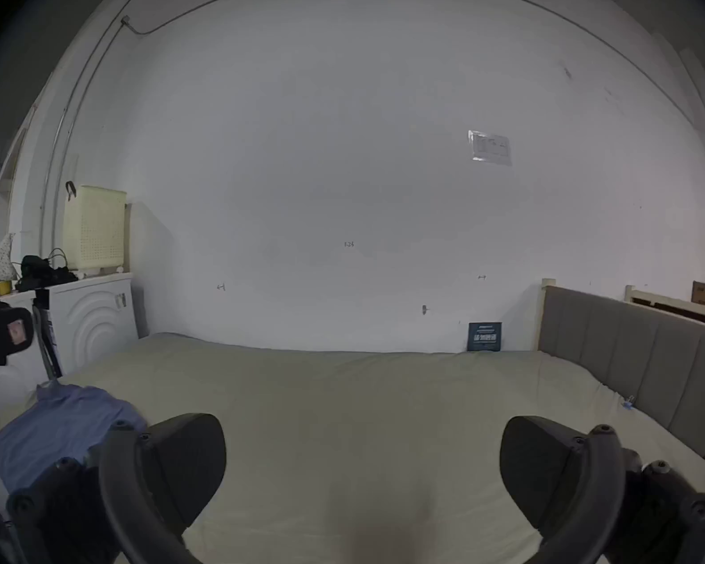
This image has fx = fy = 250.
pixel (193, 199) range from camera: 111.9 cm
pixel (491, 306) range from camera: 106.5 cm
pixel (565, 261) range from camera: 101.0 cm
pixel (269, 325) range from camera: 114.6 cm
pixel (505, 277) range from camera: 104.8 cm
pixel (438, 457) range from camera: 41.5 cm
